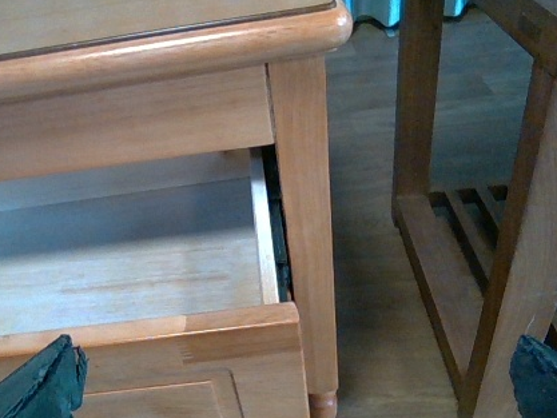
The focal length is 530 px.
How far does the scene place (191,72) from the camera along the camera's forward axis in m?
0.334

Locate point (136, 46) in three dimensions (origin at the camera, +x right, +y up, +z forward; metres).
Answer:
(-0.086, 0.099, 0.320)

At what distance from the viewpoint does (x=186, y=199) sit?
0.520m

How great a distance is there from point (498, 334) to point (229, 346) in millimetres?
321

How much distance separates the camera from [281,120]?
366mm

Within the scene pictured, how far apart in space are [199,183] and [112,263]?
0.127m

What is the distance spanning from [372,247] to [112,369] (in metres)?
0.646

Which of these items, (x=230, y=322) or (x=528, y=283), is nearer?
(x=230, y=322)

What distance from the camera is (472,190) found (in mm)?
869

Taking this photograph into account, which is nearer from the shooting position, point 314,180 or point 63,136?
point 63,136

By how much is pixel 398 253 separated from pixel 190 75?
592 millimetres

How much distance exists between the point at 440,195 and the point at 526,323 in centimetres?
41.1

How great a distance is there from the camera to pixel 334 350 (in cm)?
53.4

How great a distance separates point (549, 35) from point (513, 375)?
305mm

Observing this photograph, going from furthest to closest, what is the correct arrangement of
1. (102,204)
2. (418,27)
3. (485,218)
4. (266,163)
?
(485,218) > (418,27) > (102,204) > (266,163)

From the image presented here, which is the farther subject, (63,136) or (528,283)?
(528,283)

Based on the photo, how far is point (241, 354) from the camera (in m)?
0.268

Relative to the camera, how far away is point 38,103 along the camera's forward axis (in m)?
0.339

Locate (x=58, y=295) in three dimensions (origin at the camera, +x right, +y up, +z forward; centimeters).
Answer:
(-18.6, -7.3, 43.4)

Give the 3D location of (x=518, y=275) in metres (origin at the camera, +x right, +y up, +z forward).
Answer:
(0.194, -0.055, 0.443)

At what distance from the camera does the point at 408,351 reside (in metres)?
0.708

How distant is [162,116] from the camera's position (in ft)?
1.164

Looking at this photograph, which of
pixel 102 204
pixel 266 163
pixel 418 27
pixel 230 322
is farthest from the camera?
pixel 418 27
